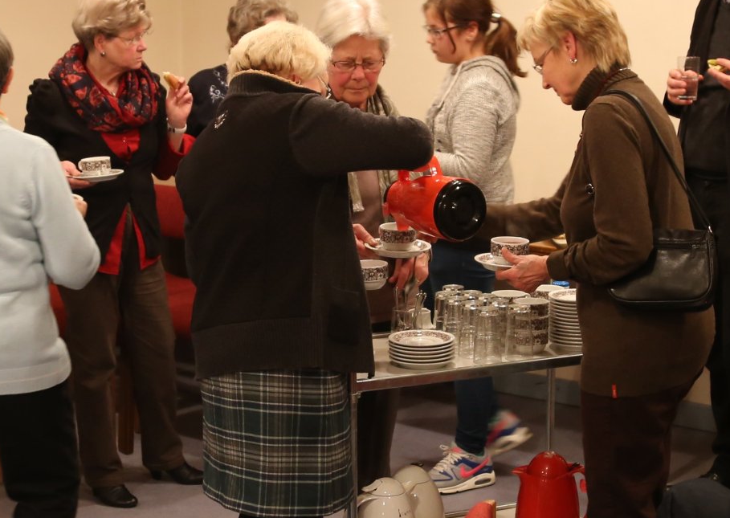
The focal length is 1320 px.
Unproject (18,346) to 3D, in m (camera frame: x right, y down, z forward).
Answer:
(-0.67, 0.17, 2.53)

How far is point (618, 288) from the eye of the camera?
272 cm

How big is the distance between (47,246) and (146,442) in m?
1.88

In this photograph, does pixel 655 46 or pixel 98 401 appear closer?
pixel 98 401

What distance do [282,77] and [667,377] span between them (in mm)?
1017

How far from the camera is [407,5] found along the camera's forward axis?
5.58 metres

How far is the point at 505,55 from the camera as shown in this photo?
409 cm

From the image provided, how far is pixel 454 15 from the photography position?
13.2ft

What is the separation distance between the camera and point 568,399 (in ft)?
17.0

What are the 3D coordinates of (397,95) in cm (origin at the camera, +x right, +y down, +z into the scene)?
(14, -71, 568)

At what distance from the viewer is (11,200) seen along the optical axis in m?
2.48

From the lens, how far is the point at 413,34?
560 cm

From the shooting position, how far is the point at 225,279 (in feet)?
8.39

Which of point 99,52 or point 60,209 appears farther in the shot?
point 99,52

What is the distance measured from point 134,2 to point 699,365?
1961 millimetres

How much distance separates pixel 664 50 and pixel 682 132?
3.14ft

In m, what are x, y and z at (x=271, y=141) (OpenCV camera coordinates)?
(-0.18, -0.22, 2.49)

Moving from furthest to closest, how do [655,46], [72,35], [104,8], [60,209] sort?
[72,35] → [655,46] → [104,8] → [60,209]

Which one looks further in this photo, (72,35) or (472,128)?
(72,35)

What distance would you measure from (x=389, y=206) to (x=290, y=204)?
56cm

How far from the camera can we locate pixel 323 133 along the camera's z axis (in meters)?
2.45

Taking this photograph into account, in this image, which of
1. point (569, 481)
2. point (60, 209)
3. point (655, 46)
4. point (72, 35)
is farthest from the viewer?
point (72, 35)

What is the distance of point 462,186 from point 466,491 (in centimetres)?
157
